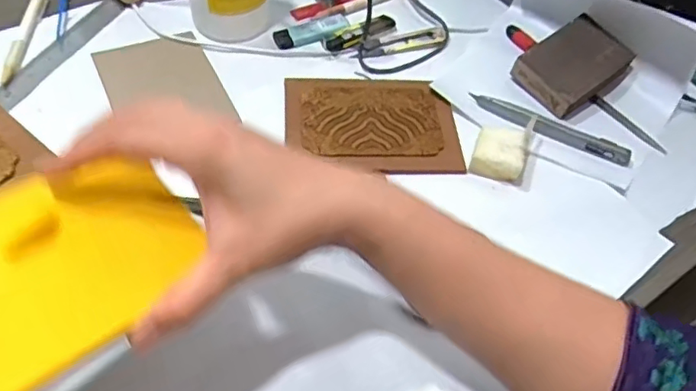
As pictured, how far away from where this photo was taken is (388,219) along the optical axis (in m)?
0.291

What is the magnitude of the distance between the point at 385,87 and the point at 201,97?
174 mm

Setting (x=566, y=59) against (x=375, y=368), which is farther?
(x=566, y=59)

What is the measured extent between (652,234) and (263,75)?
380 mm

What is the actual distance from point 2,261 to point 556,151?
45.3 centimetres

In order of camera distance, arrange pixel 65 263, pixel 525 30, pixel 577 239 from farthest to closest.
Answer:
pixel 525 30 > pixel 577 239 > pixel 65 263

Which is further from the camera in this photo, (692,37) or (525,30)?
(525,30)

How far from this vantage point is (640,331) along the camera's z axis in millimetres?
302

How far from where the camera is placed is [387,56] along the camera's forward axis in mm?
601

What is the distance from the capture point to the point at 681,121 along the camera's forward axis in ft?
1.962

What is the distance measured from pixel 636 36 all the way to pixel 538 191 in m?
0.206

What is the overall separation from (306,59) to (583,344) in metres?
0.394

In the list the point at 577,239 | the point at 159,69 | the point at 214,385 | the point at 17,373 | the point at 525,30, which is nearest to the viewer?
the point at 17,373

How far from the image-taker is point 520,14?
2.130 ft

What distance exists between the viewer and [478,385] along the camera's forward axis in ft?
1.265

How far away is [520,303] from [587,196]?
244 millimetres

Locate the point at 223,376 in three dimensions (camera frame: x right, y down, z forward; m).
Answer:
(-0.083, 0.120, 0.385)

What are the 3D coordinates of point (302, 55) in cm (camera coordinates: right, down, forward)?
(-4.6, -14.2, 59.1)

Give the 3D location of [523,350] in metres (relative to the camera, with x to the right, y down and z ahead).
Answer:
(0.092, 0.082, 0.307)

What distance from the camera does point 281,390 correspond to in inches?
15.05

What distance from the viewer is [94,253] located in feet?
0.966

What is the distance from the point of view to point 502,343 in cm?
31.0

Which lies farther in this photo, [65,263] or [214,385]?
[214,385]
